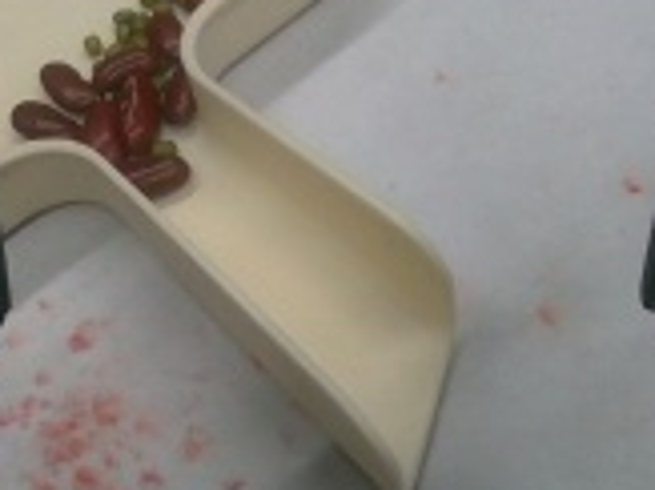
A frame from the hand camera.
### Give the depth of the point at (552, 279) relative to the camera. Answer in millimeters. Answer in a sentence.
From where the picture was taken, the point at (552, 279) is about 145 mm away.

### How far back from the lens is the point at (504, 415) (millimeters)? Answer in a sentence.
The distance between the lens and the point at (504, 415) is 135 mm.

### Camera distance of the point at (118, 38) (millimeters)? Tell me briefly.
The depth at the point at (118, 38) is 183 mm.

### Could you estimate how far the point at (375, 347) is from the camera (millimeters)? Answer in a sentence.
In this image, the depth of the point at (375, 347) is roughly 142 mm.

### Need the closer of the point at (126, 247) and the point at (632, 395) to the camera. Answer in a sentence.
Of the point at (126, 247) and the point at (632, 395), nearest the camera position is the point at (632, 395).

### So how far away from us is the point at (78, 375) in this picture (millimeters)? Answer in a sentence.
The z-distance from the camera to the point at (78, 375) is 145 mm.

